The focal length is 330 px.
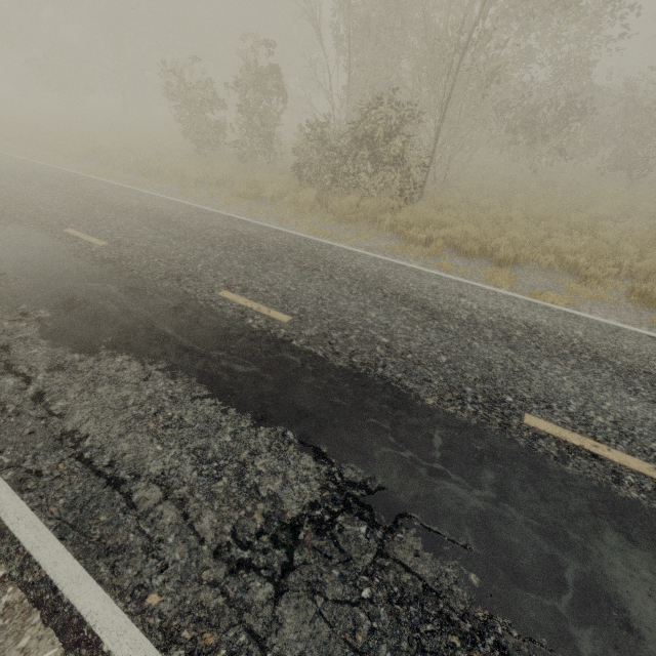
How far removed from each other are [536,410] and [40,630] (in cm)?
506

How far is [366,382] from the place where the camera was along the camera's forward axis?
425 cm

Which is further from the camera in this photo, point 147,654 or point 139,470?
point 139,470

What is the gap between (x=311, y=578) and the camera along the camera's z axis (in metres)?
2.56

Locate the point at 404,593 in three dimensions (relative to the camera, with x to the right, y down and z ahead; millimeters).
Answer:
(584, 2034, 2508)

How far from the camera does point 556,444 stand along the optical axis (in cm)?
364

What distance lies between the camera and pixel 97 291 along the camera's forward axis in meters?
5.65

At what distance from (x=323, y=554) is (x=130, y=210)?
1001cm

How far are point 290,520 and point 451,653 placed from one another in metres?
1.45

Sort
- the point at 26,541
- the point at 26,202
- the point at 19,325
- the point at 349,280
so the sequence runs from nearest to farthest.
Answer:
1. the point at 26,541
2. the point at 19,325
3. the point at 349,280
4. the point at 26,202

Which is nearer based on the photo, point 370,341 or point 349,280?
point 370,341

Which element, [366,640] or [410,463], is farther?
[410,463]

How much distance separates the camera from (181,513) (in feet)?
9.52

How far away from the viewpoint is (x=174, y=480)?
3127mm

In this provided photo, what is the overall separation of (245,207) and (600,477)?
36.0 ft

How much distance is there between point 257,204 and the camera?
11375mm

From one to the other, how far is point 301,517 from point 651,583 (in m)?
2.86

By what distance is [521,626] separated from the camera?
2383mm

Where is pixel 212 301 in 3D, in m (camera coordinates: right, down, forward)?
(-1.96, -0.45, 5.59)

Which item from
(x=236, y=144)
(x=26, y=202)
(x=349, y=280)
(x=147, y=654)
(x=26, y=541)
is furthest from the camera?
(x=236, y=144)

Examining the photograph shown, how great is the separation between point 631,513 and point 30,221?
39.6 feet

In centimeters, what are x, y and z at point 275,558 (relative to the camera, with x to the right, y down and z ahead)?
(-43, 186, 266)
